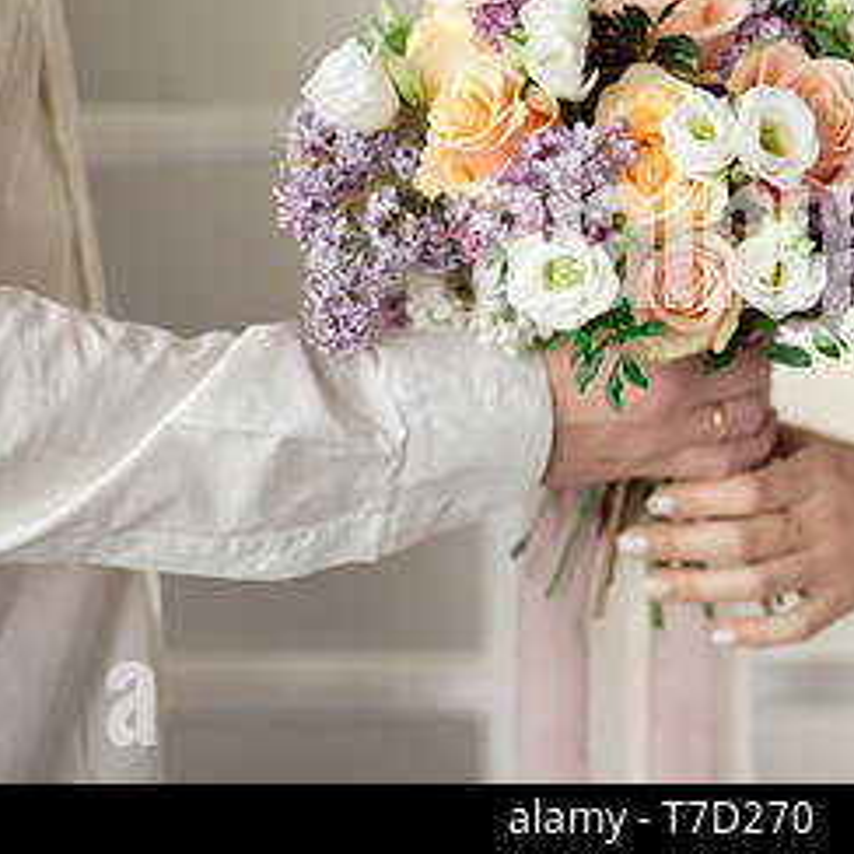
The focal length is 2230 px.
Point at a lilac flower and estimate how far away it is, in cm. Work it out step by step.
Position in the image: (355, 229)
Edges: (341, 127), (369, 341)
Apparent size = √((369 − 341)² + (341 − 127)²) = 216 px
True size ≈ 9.5 cm
Depth = focal length × true size ÷ apparent size = 2230 × 9.5 ÷ 216 = 98.1 cm
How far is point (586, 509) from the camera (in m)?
1.14
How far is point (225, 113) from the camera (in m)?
1.38
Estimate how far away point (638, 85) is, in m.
0.96
